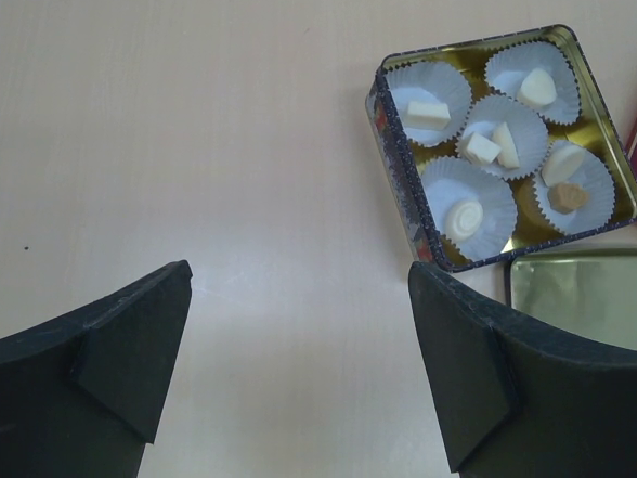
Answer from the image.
In the camera's view, which direction should the gripper travel to reach the cream-white chocolate at [466, 215], left or right? Right.
If this photo were flipped vertically, would the small tan chocolate at [567, 196] appear on the right or left side of the gripper? Right.
Sliding the cream-white chocolate at [466, 215] toward the small tan chocolate at [567, 196]? Push it left or right, as the camera sees it? Right.
